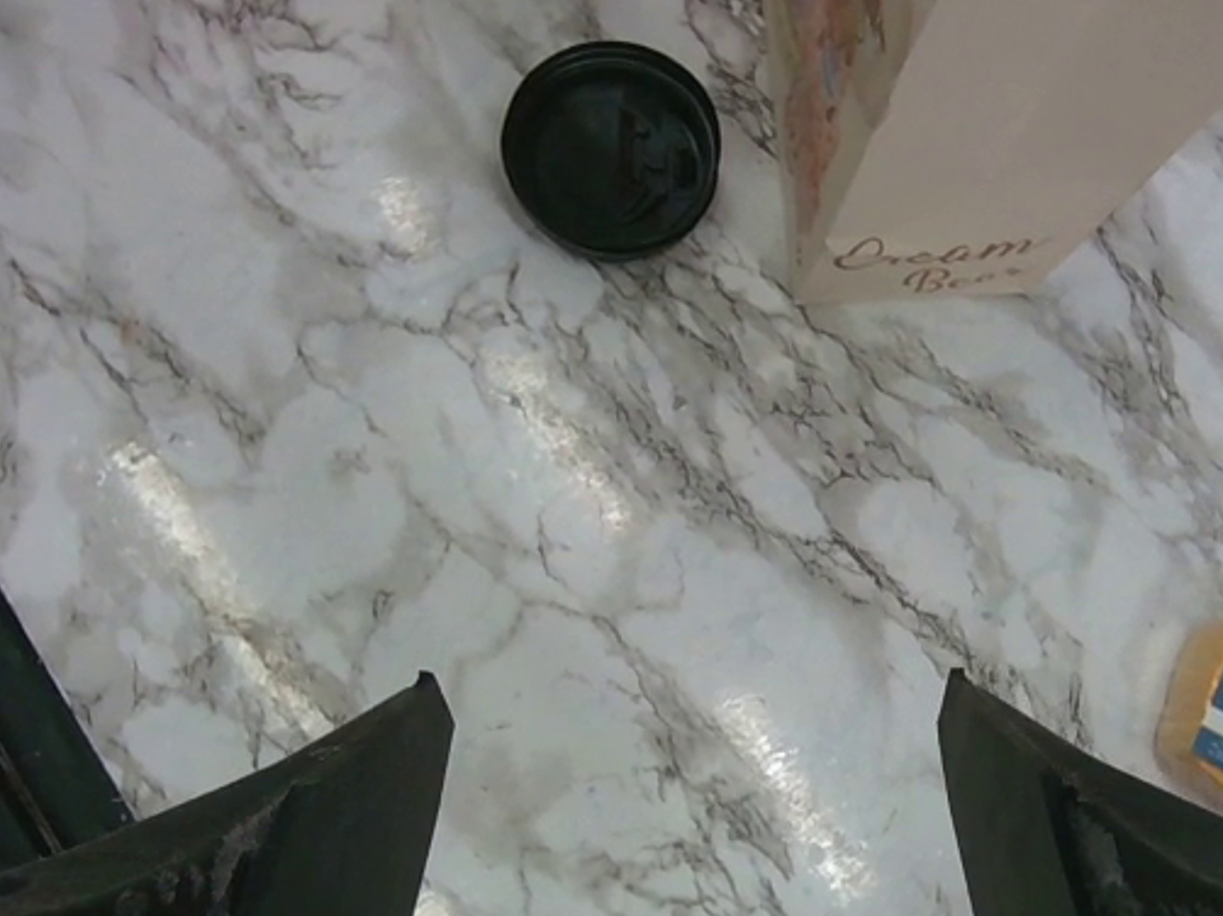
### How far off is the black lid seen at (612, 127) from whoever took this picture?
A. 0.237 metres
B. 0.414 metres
B

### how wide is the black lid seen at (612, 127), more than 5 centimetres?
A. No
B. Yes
B

